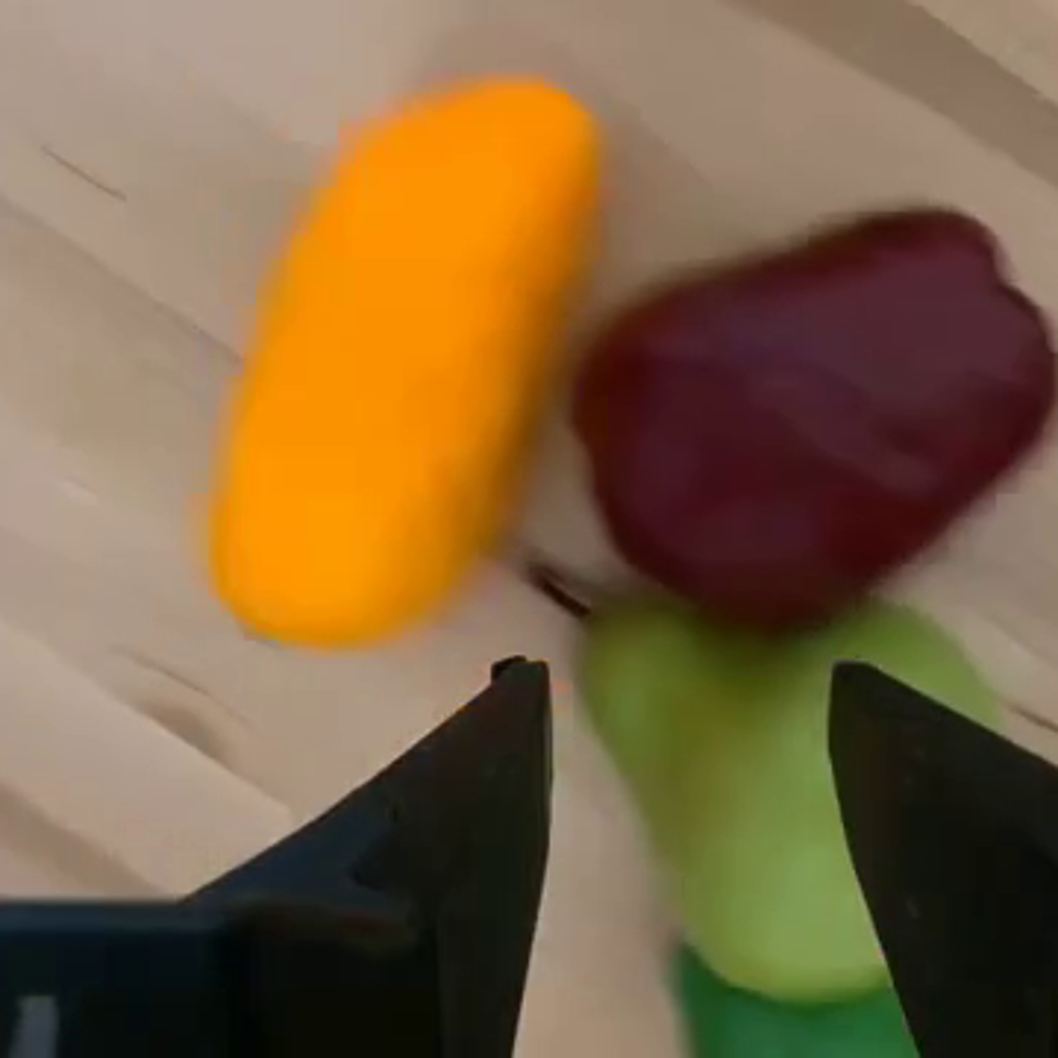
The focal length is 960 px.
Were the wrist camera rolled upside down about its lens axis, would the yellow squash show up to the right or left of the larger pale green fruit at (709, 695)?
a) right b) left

a

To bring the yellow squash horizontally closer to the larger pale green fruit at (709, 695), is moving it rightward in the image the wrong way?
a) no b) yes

a

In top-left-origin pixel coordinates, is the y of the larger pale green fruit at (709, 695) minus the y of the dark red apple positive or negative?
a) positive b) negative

a

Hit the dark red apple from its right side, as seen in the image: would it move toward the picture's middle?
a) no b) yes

b

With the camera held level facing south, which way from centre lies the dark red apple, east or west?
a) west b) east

a

